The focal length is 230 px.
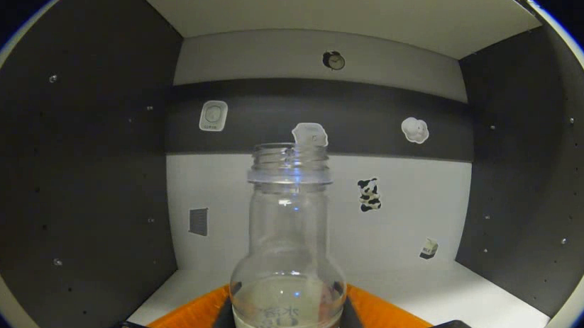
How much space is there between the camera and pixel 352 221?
290mm

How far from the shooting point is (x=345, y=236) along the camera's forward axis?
0.290m

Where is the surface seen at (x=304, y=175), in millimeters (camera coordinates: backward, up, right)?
(-93, -5, 5)

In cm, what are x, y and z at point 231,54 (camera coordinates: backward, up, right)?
(-29.0, 18.5, -8.6)

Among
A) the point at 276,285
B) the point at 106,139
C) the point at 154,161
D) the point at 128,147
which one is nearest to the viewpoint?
the point at 276,285

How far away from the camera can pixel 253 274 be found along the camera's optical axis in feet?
0.301

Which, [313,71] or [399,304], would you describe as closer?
[399,304]

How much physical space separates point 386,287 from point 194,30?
52.4cm

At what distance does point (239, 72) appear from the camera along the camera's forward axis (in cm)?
28.9

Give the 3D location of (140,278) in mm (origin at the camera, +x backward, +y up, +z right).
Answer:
(-190, -146, -180)

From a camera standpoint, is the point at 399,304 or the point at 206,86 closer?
the point at 399,304

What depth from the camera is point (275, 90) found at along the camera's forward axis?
289 millimetres

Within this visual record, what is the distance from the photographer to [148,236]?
0.747 ft

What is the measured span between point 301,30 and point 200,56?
15.8 cm

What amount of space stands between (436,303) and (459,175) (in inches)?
8.91

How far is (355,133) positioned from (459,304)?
0.300 meters

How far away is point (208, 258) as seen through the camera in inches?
11.23

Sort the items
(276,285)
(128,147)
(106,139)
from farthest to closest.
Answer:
(128,147)
(106,139)
(276,285)

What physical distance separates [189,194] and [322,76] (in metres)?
0.258

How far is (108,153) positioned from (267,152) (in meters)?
0.181

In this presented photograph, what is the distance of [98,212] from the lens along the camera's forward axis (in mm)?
148

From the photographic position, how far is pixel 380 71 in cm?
29.6
